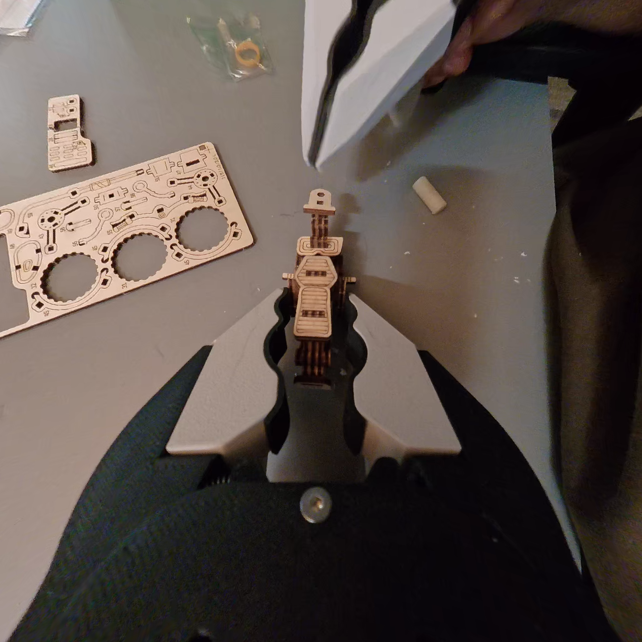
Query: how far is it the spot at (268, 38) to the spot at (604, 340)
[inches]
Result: 12.6 inches.
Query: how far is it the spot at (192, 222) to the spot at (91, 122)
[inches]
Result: 4.7 inches.
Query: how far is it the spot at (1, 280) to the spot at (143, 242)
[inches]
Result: 3.3 inches.
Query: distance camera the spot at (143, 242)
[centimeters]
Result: 17.2 centimeters.
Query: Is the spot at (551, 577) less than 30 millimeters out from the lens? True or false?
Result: False.
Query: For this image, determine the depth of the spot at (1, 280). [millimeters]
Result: 163 millimeters.
